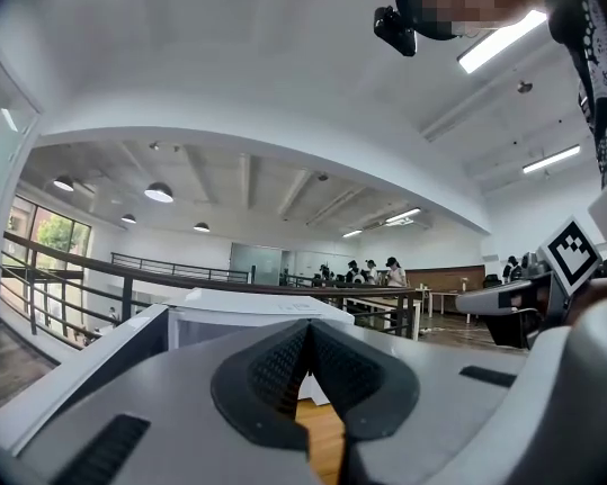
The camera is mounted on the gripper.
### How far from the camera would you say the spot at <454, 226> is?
Around 3.934m.

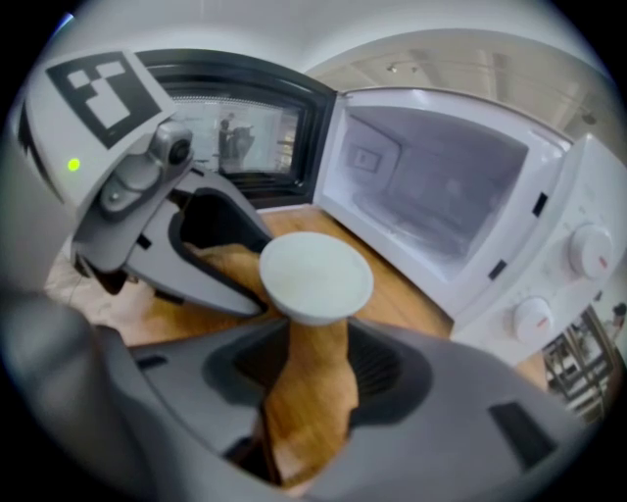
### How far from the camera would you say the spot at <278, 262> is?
Around 0.124m.

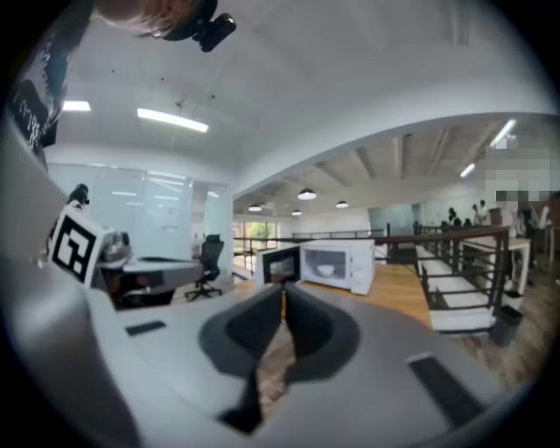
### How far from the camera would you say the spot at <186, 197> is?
Around 2.582m.

